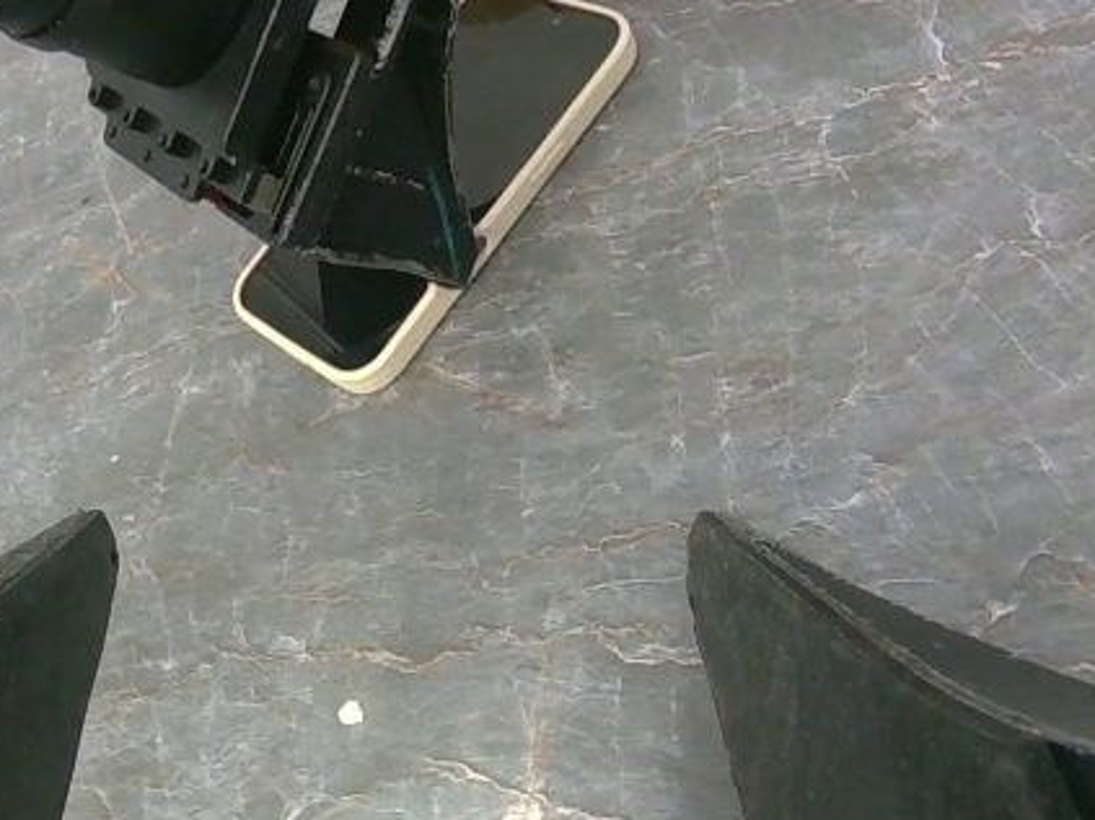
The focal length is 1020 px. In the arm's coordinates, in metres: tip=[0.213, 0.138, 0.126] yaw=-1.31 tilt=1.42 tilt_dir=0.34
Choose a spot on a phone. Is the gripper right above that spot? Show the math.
Phone: at (539, 58)
Going straight down, the gripper lands at: (623, 708)
Gap right in the picture ≈ 0.000 m
Gap up in the picture ≈ 0.208 m
Picture right, in the arm's axes = (cos(yaw), sin(yaw)) = (cos(-1.31), sin(-1.31)) = (0.258, -0.966)
Picture up, in the arm's axes = (-sin(yaw), cos(yaw)) = (0.966, 0.258)
Move = gap right · picture right + gap up · picture up = 0.000 · (0.258, -0.966) + 0.208 · (0.966, 0.258) = (0.201, 0.054) m
Target = tip + move = (0.213, 0.138) + (0.201, 0.054) = (0.414, 0.192) m
Length of the move = √(0.201² + 0.054²) = 0.208 m
Lined up (within 0.02 m)? 0.208 ≥ 0.02, so no
